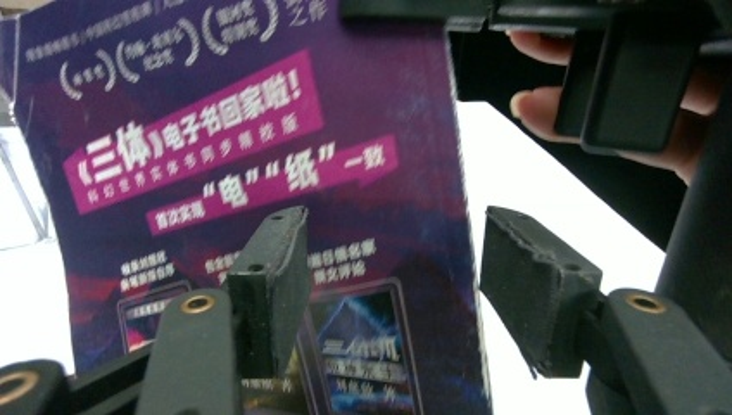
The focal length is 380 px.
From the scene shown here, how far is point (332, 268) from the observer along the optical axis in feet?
0.472

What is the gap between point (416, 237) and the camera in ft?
0.443

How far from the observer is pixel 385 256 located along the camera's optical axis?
0.454 ft

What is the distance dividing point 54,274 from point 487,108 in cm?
62.6

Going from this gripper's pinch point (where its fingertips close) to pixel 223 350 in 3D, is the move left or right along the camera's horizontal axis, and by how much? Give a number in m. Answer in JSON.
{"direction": "left", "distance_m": 0.031}

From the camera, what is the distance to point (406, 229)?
135 mm

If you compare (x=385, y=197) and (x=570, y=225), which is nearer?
(x=385, y=197)

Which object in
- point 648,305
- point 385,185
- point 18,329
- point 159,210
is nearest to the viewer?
point 648,305

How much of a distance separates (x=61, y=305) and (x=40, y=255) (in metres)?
0.049

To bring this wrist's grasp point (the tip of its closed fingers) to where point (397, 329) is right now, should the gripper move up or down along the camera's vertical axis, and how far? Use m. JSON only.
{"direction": "down", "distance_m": 0.039}

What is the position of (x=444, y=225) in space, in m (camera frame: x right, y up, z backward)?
(0.028, -0.006, -0.132)

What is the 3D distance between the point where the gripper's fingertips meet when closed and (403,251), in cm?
2.5

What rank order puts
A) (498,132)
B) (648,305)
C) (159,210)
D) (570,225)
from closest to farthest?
1. (648,305)
2. (159,210)
3. (570,225)
4. (498,132)

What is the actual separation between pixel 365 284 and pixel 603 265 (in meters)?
0.398

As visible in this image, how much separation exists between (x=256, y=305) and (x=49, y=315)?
25.6 centimetres

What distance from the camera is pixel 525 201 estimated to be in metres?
0.479

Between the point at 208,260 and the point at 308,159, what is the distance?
2.50 inches

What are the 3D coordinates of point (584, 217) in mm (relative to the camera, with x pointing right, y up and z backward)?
(288, -12, -489)

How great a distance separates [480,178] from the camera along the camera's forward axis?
1.602 feet

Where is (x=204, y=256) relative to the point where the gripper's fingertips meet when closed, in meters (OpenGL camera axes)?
(-0.078, -0.013, -0.045)

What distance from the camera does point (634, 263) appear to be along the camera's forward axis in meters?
0.445

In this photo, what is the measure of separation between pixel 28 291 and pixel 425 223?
0.277 meters

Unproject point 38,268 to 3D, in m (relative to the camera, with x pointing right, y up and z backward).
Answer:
(-0.229, -0.043, -0.260)

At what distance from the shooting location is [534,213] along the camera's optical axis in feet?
1.521

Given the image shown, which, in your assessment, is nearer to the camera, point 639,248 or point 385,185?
point 385,185

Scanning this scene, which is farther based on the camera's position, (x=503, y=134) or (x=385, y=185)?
(x=503, y=134)

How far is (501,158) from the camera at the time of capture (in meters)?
0.542
